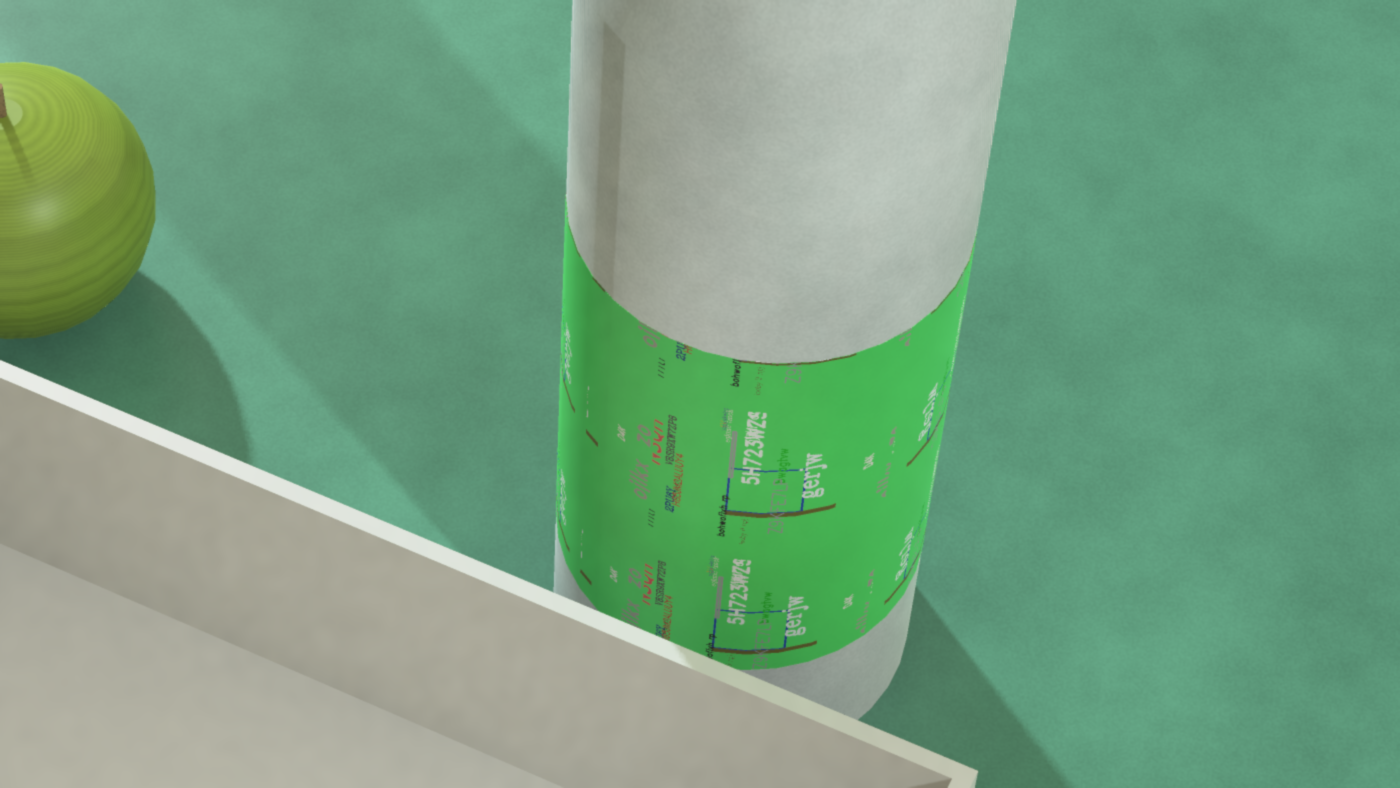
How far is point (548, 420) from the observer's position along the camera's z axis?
0.919 metres

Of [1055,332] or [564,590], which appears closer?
[564,590]

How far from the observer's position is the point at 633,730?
32.12 inches

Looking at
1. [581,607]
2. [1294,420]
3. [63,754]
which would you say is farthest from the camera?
[1294,420]

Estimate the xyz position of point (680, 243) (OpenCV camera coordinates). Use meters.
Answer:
(-0.004, -0.030, 0.715)

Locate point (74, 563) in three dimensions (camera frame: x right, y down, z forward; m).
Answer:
(-0.153, 0.041, 0.875)

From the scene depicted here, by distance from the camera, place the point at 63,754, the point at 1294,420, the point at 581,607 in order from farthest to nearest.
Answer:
the point at 1294,420 > the point at 63,754 > the point at 581,607

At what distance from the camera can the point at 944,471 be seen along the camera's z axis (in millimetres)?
916

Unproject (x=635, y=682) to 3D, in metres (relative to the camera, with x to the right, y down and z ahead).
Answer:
(-0.014, 0.065, 0.800)

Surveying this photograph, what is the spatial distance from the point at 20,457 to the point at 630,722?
0.161 metres

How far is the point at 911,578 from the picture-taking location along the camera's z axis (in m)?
0.845

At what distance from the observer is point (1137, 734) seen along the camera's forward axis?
0.870 meters

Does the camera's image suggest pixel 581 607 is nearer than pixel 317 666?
Yes

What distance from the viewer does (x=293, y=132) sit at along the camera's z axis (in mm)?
975

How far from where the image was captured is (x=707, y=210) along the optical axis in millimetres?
704

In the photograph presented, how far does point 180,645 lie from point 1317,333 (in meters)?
0.311

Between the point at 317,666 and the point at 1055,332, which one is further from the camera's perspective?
the point at 1055,332

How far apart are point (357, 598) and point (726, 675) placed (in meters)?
0.096

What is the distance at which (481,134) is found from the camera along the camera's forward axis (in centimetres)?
97.8

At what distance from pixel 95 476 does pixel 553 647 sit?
12.0 centimetres

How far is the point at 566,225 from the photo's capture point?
2.506ft

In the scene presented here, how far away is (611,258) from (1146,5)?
13.00 inches

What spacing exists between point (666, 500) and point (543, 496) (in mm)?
126
